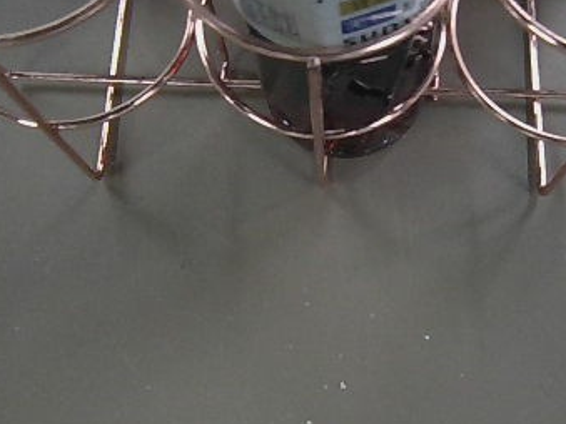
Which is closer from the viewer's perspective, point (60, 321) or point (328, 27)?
point (328, 27)

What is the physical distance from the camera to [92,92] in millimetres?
331

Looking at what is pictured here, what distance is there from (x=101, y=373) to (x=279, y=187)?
0.097m

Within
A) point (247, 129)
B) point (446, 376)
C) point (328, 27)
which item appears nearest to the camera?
point (328, 27)

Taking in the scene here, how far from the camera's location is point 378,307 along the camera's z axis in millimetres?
299

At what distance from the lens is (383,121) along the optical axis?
26.2 cm

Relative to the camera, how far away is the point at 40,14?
34.4 cm

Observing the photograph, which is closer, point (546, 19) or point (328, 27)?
point (328, 27)

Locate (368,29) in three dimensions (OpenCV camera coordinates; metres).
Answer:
(0.022, -0.048, 0.199)

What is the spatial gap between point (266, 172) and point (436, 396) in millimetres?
110

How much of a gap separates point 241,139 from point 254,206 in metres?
0.029

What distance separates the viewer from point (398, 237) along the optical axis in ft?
1.004

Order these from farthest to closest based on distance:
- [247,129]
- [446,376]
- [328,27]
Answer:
[247,129]
[446,376]
[328,27]

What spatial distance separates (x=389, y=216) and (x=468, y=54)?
81 mm

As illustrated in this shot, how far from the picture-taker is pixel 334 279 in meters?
0.303

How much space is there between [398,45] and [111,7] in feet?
0.544

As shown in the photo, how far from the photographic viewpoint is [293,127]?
26.5cm

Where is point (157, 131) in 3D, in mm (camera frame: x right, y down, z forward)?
(-51, -33, 325)

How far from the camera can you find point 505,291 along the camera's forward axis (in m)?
0.297

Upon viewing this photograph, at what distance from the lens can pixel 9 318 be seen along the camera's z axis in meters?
0.308

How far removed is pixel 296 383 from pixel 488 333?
0.075 meters

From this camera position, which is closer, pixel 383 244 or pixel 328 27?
pixel 328 27

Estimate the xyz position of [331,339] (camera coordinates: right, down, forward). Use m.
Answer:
(0.019, 0.049, 0.297)
